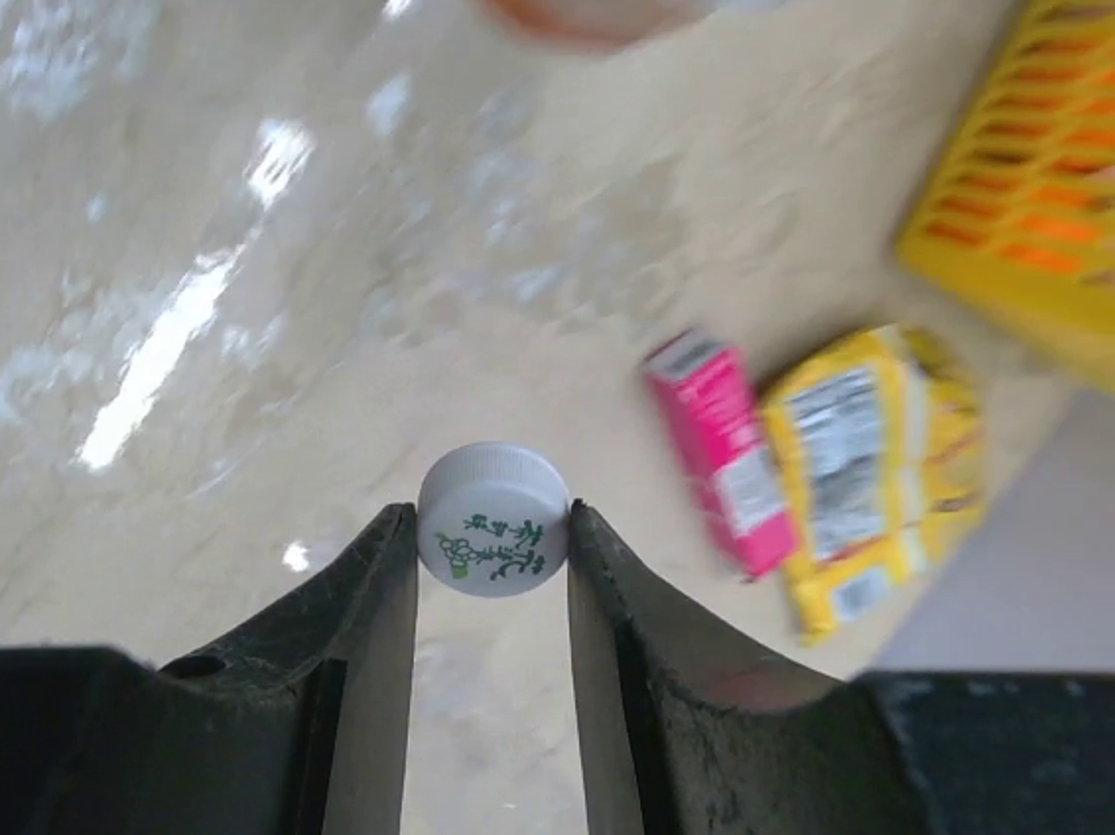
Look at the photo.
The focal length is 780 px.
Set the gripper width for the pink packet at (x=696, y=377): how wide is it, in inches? 1.7 inches.
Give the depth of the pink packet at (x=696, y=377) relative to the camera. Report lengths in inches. 15.2 inches.
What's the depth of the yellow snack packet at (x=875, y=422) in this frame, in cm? 44.4 centimetres.
